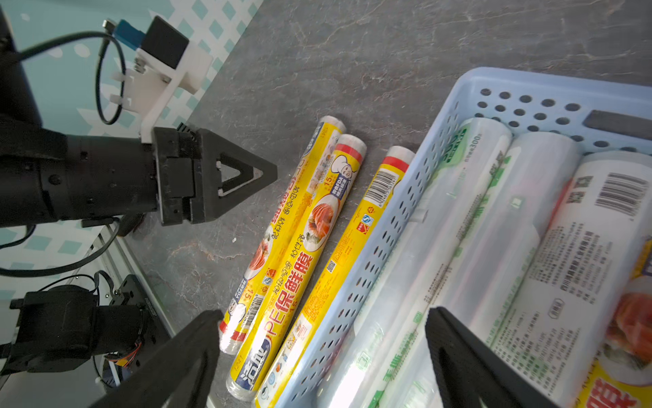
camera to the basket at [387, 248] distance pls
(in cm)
22.4
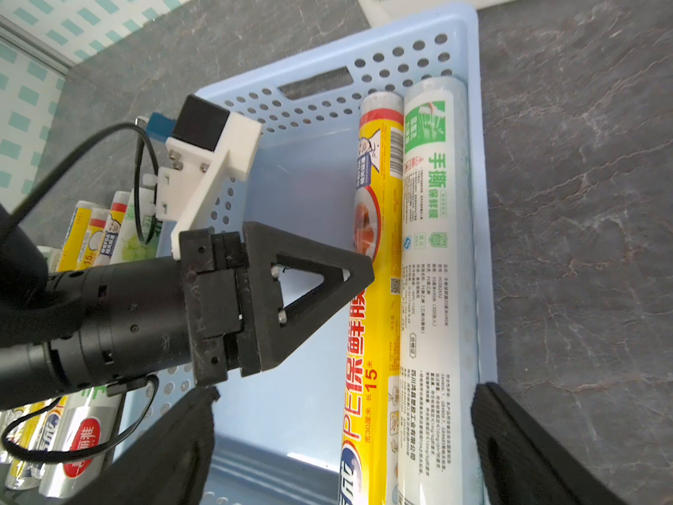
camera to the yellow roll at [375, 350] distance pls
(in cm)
21.2
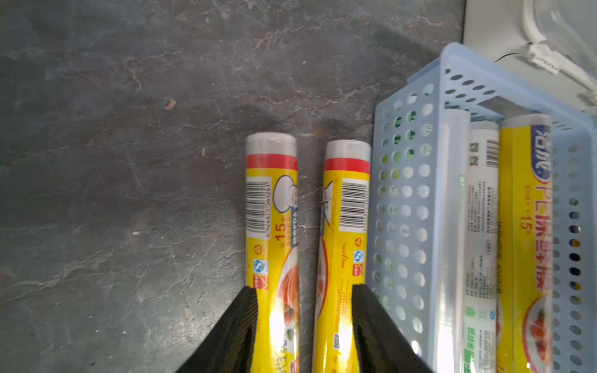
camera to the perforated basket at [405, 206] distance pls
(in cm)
16.6
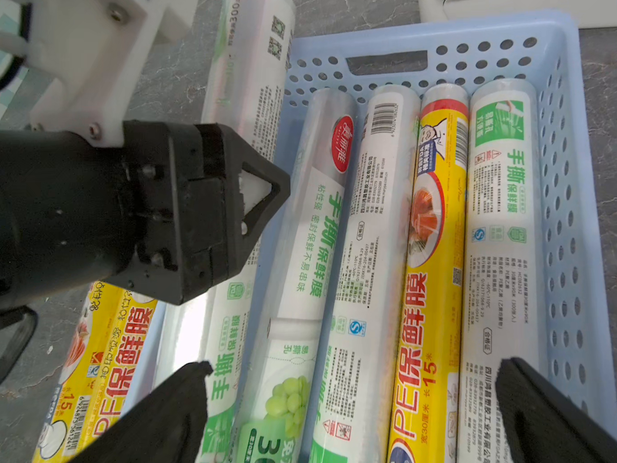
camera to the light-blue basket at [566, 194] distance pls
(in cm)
15.3
